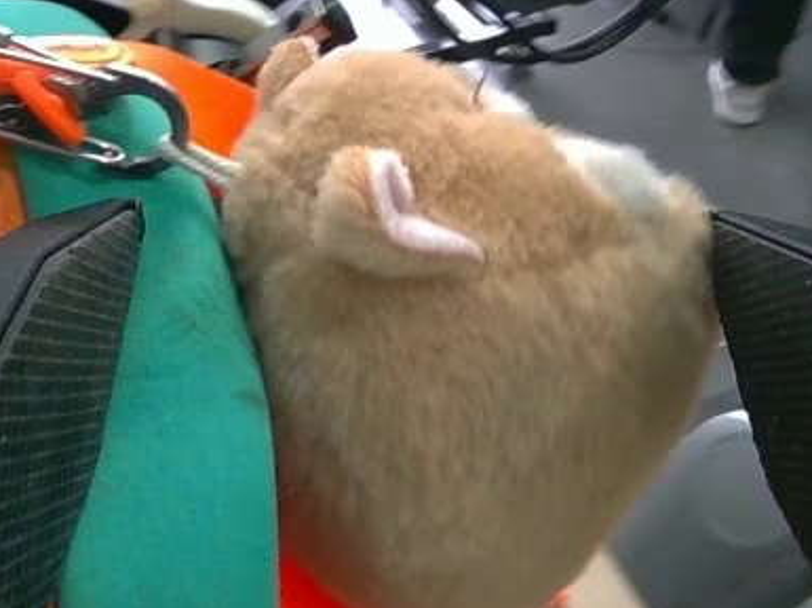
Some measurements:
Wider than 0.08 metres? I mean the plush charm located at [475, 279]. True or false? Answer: false
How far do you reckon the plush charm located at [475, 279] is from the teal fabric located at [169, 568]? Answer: Looks like 4.7 centimetres.
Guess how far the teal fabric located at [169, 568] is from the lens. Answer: Roughly 8.8 centimetres from the viewpoint.
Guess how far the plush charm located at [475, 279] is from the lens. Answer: 10.1 centimetres, roughly.
